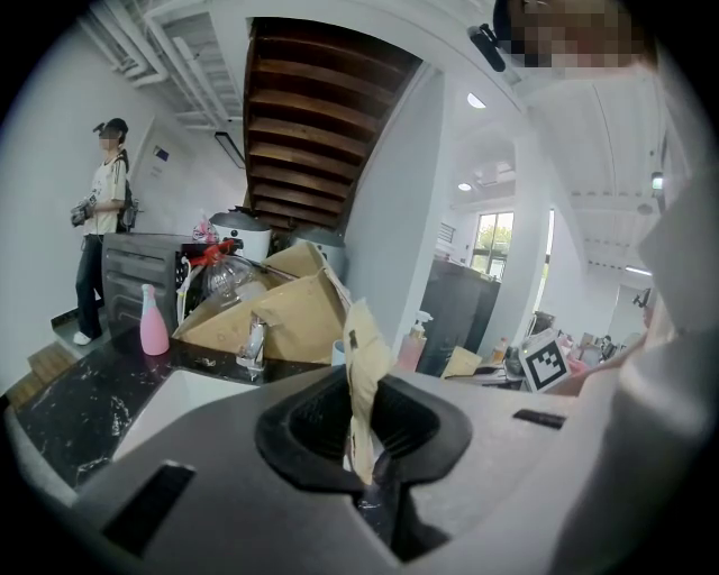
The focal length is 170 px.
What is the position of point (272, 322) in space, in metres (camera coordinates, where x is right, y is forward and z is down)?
(-0.226, 0.406, 0.099)

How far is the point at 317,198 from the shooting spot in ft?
6.822

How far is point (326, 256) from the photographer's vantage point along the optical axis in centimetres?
145.8

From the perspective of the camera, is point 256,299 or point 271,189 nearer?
point 256,299

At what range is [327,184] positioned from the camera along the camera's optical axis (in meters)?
1.860

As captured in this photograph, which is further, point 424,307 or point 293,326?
point 424,307

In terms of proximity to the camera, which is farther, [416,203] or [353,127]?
[353,127]

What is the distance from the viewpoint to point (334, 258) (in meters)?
1.515

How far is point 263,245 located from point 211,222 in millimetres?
461

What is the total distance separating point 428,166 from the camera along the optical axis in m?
0.807

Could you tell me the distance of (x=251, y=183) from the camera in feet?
5.494

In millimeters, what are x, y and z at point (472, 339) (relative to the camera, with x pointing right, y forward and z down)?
(930, 1210, 455)

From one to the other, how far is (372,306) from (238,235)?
1156mm

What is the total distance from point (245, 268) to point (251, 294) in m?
0.119

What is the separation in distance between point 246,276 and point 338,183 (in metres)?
1.736

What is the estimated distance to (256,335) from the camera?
0.393m

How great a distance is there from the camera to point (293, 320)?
18.48 inches

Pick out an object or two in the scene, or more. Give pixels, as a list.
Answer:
- tan paper packet (363,383)
